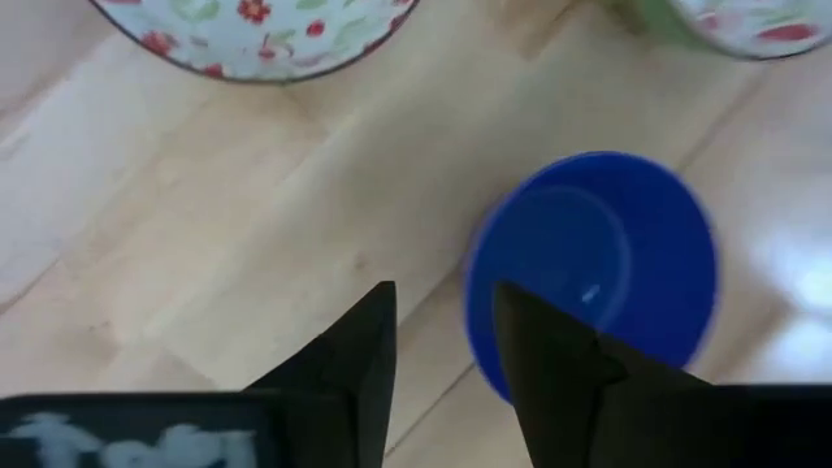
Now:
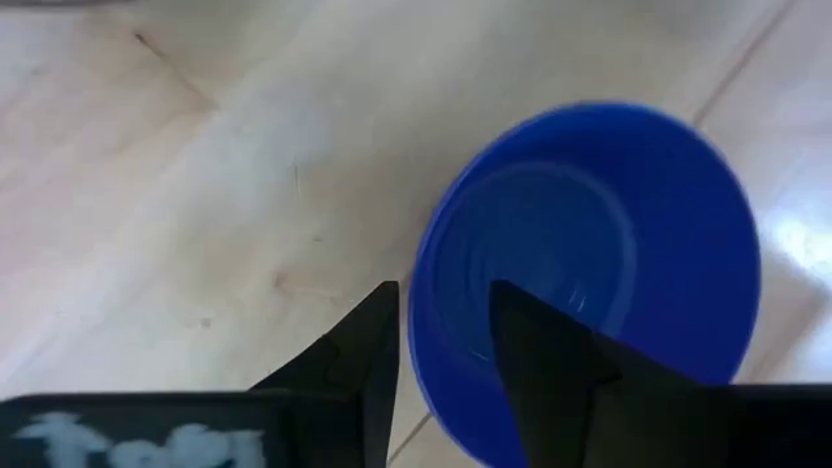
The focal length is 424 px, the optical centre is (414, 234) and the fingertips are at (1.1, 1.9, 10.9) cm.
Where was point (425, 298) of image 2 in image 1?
[471, 286]
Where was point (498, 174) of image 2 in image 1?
[535, 197]
